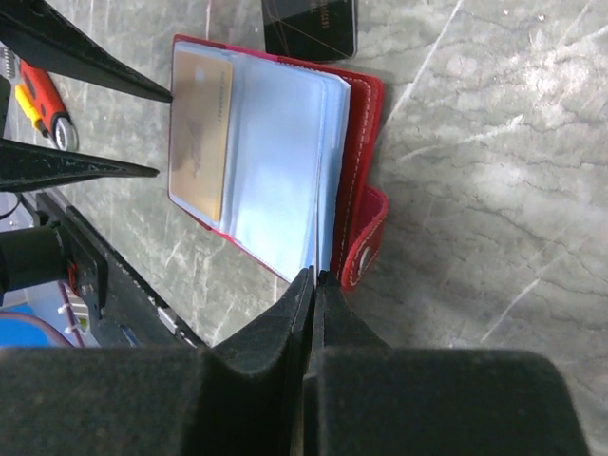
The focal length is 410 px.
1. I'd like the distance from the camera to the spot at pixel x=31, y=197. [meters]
0.536 meters.
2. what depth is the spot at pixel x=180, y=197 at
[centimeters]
26.1 centimeters.
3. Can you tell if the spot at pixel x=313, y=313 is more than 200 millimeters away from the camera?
No.
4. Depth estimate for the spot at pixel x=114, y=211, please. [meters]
0.377 meters.
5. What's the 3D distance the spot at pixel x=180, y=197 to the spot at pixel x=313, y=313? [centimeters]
17.9 centimeters.
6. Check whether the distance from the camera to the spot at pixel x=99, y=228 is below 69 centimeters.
Yes.
